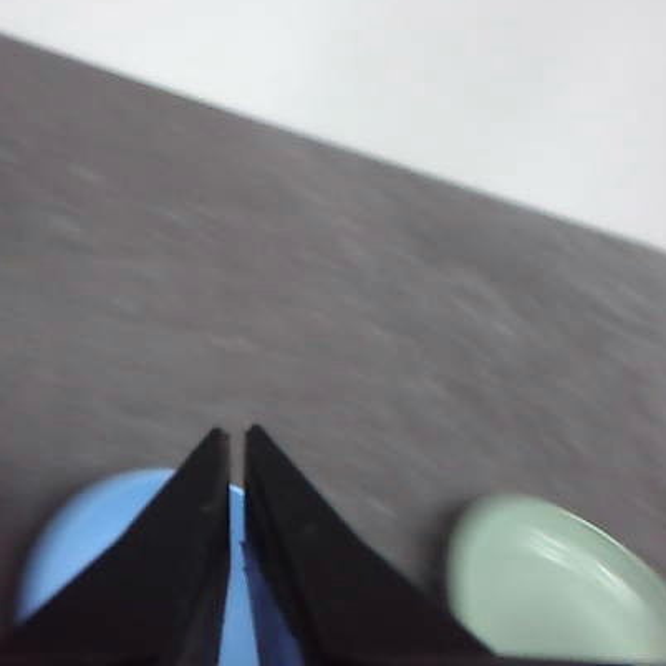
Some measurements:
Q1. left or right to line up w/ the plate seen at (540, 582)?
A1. right

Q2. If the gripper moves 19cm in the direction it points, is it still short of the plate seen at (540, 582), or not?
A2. yes

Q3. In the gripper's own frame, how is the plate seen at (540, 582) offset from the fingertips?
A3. right by 18.7cm, down by 27.5cm, forward by 26.6cm

